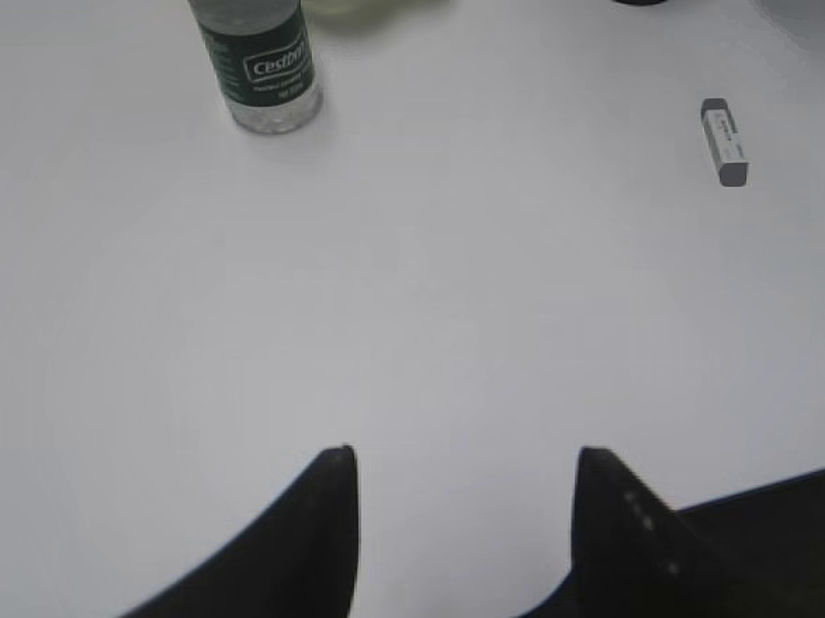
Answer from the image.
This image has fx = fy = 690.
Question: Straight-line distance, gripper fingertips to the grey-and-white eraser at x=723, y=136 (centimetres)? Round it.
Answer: approx 38 centimetres

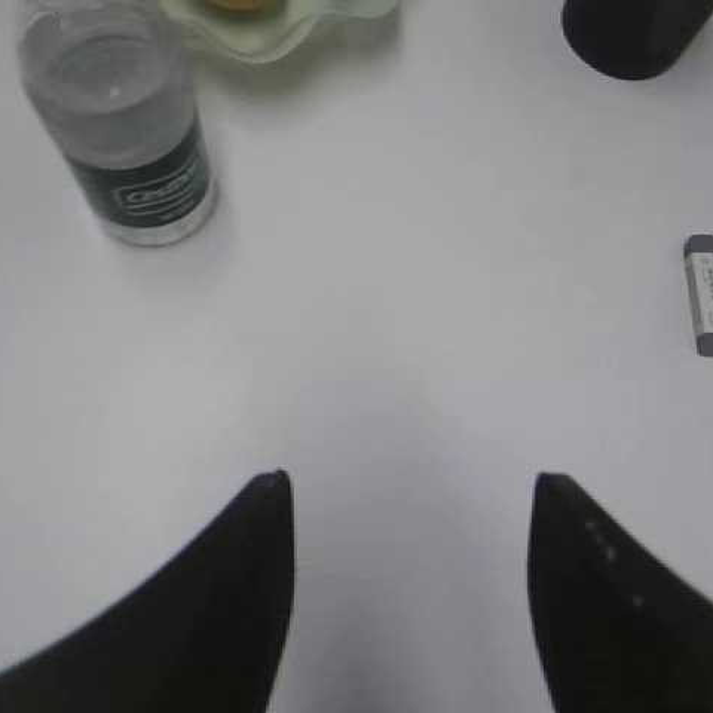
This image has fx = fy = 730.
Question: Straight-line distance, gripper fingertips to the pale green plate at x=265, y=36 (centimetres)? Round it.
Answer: approx 33 centimetres

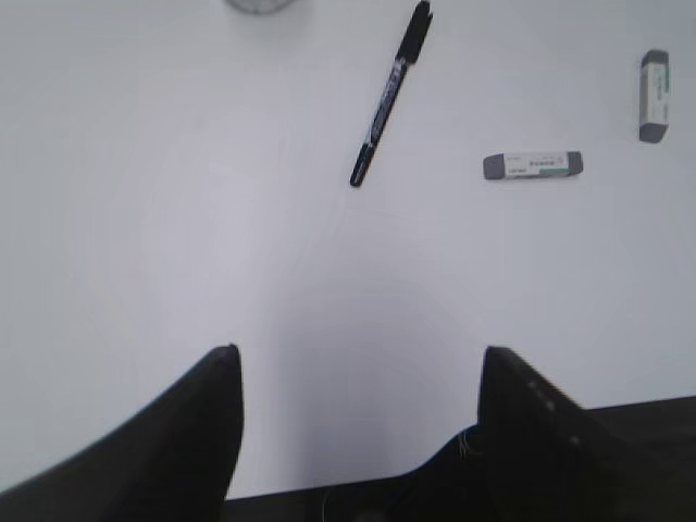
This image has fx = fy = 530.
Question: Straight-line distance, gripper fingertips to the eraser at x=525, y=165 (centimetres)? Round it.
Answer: approx 28 centimetres

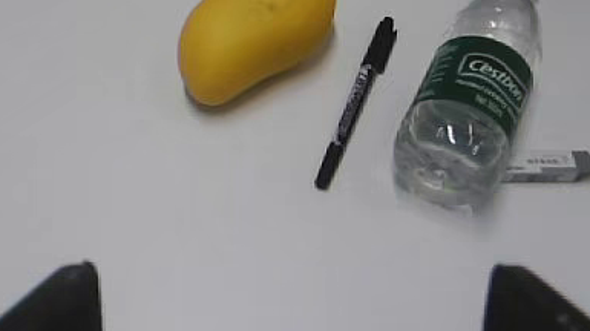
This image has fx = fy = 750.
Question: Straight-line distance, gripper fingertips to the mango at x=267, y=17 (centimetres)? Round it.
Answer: approx 33 centimetres

